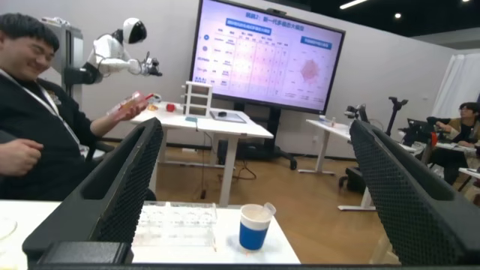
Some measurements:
(1) What does the blue cup measure lengthwise (mm)? Return JSON.
Solution: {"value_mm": 104}
(2) would the blue cup be more than 31 mm across
Return JSON.
Solution: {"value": true}
(3) In this picture, how far from the camera is the blue cup (mm)? Return JSON.
Solution: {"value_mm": 595}
